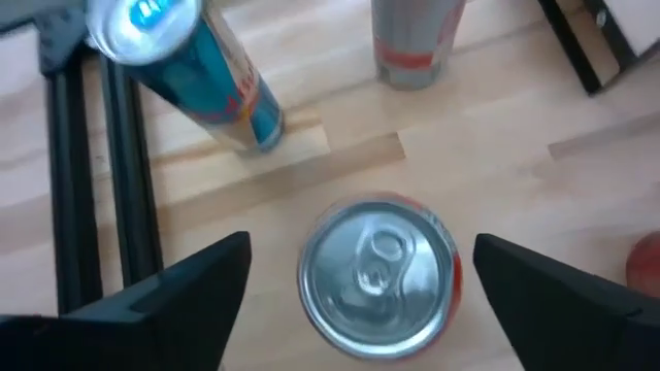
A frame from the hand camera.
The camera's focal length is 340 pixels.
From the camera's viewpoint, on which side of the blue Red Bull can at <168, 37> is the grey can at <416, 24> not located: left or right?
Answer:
left
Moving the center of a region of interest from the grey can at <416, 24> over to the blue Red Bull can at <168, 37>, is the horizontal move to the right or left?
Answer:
left
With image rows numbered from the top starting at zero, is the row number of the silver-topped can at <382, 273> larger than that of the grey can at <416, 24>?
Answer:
yes
